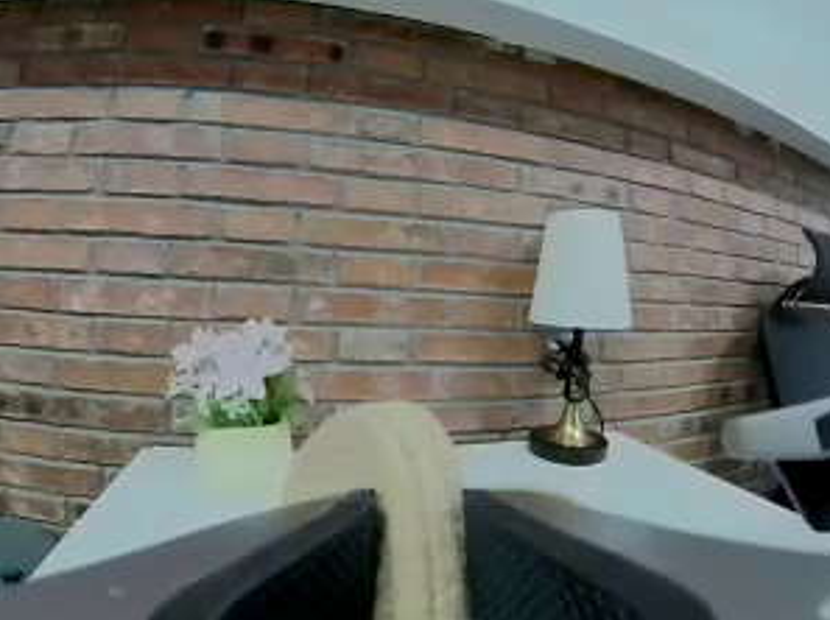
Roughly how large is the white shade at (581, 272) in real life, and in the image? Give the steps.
Real size ≈ 17.4 cm
Edges: (581, 210), (581, 328)
Size in pixels = 328 − 210 = 118 px
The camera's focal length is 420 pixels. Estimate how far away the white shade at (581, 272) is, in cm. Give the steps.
Depth = focal length × real size ÷ size in pixels = 420 × 17.4 ÷ 118 = 61.9 cm
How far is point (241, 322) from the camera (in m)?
0.60
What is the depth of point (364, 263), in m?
0.65
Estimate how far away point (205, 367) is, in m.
0.45
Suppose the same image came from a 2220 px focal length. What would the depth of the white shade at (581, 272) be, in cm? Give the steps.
Depth = focal length × real size ÷ size in pixels = 2220 × 17.4 ÷ 118 = 327.4 cm
